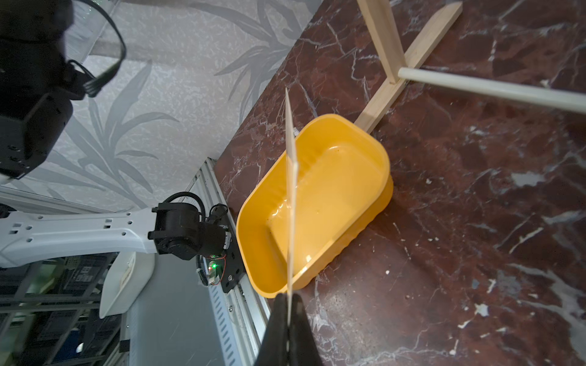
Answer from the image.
> Compare the surface at 91,200 with the surface at 486,128: which one is closer to the camera?
surface at 486,128
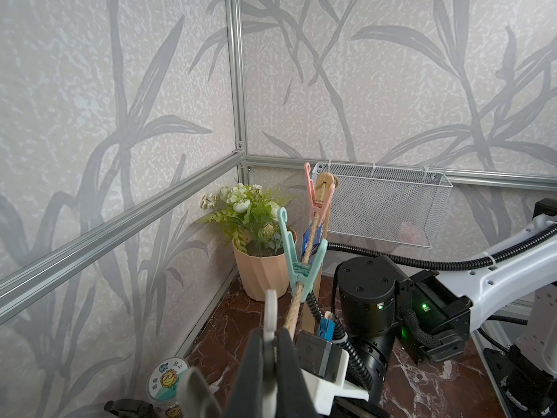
> Compare the surface at 340,20 with the surface at 345,235: which one is closer to the camera?
surface at 340,20
